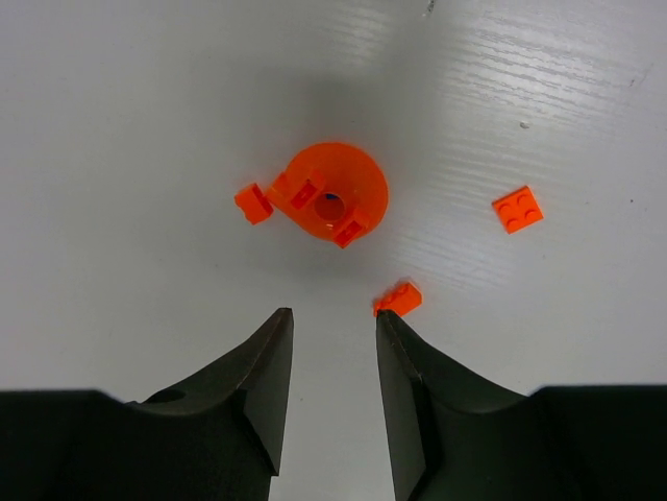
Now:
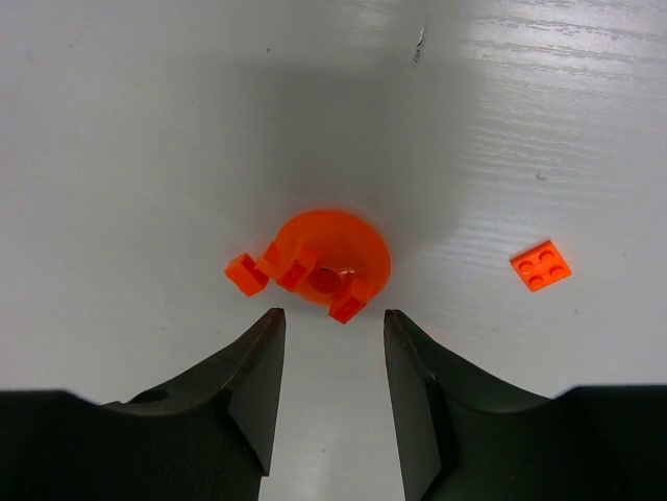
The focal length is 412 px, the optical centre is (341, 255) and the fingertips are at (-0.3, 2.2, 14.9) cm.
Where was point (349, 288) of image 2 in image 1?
[351, 214]
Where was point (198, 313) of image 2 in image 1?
[200, 243]
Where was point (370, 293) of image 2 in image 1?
[369, 221]
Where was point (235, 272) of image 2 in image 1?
[243, 200]
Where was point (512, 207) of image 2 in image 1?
[496, 151]
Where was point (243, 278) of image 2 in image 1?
[250, 206]
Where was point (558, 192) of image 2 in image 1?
[537, 141]
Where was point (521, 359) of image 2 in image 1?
[495, 301]
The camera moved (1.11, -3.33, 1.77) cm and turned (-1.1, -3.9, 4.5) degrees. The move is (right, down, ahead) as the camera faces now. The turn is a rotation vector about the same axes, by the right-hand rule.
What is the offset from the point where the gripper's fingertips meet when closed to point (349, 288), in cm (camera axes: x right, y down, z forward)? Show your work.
Same point in image 1: (351, 214)
Lens distortion: small
Corrected for the turn = (351, 214) rotated by (1.1, 3.9, -4.5) degrees = (376, 204)
Disparity in y = 204 − 288 = -84 px
Pixels from centre = 204 − 255 = -51 px
Depth = (focal length × move down − pixels from centre × move ahead) ÷ disparity = (412 × (-3.33) − (-51) × 1.77) ÷ (-84) = (-1371.96 − (-90.27)) ÷ (-84) = -1281.69 ÷ (-84) = 15.3 cm
Right of the camera = (x − centre x) × depth ÷ focal length = (349 − 341) × 15.3 ÷ 412 = 0.3 cm
Down from the camera = (y − centre y) × depth ÷ focal length = (288 − 255) × 15.3 ÷ 412 = 1.2 cm
Offset = (right, down, depth) − fingertips = (0.3, 1.2, 15.3) − (-0.3, 2.2, 14.9) = (0.6, -1.0, 0.4) cm
Would the fingertips close on that exact spot? maybe
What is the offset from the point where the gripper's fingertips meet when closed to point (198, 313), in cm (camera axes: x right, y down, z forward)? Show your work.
Same point in image 1: (200, 243)
Lens distortion: small
Corrected for the turn = (200, 243) rotated by (1.1, 3.9, -4.5) degrees = (230, 245)
Disparity in y = 245 − 313 = -68 px
Pixels from centre = 245 − 255 = -10 px
Depth = (focal length × move down − pixels from centre × move ahead) ÷ disparity = (412 × (-3.33) − (-10) × 1.77) ÷ (-68) = (-1371.96 − (-17.7)) ÷ (-68) = -1354.26 ÷ (-68) = 19.9 cm
Right of the camera = (x − centre x) × depth ÷ focal length = (198 − 341) × 19.9 ÷ 412 = -6.9 cm
Down from the camera = (y − centre y) × depth ÷ focal length = (313 − 255) × 19.9 ÷ 412 = 2.8 cm
Offset = (right, down, depth) − fingertips = (-6.9, 2.8, 19.9) − (-0.3, 2.2, 14.9) = (-6.6, 0.6, 5.0) cm
Would the fingertips close on that exact spot? no
